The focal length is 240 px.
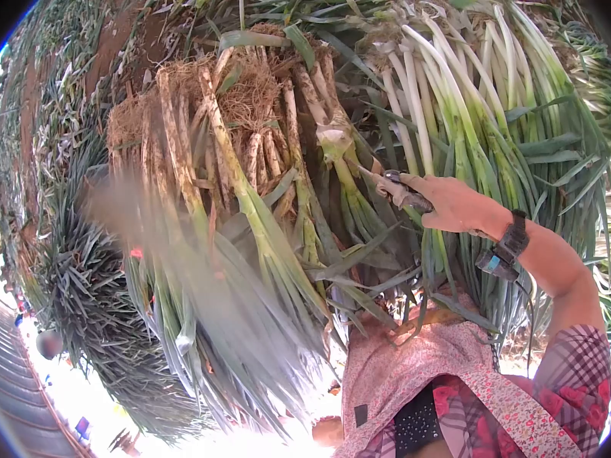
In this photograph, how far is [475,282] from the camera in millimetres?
422

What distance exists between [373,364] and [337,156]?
1.633 feet

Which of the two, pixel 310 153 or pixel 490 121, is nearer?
pixel 490 121

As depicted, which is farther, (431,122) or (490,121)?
(431,122)

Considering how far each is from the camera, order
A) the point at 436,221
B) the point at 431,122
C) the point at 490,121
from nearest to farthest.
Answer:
the point at 436,221, the point at 490,121, the point at 431,122

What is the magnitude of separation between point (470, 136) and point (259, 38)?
0.459 m

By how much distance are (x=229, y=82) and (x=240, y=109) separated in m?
0.074

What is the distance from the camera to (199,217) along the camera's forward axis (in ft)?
1.245

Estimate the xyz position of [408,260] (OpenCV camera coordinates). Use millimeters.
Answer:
(265, 81, 565)

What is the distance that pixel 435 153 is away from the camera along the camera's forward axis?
468 mm

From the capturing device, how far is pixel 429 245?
456 mm

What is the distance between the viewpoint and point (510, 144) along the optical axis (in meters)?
0.336

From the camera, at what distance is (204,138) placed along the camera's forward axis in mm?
387

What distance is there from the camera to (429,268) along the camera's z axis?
460 millimetres

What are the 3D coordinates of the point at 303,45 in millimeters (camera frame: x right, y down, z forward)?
(-7, -411, 409)

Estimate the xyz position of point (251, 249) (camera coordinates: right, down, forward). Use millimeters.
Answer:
(-98, 36, 423)

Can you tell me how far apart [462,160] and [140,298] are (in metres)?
0.884

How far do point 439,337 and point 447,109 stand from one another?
0.525m

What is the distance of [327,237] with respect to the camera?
1.620 feet

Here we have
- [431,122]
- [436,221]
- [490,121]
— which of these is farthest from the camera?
[431,122]

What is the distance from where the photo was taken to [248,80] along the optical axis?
39.3 cm

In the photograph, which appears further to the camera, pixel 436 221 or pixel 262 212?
pixel 262 212

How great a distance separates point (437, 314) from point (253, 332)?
1.473 ft
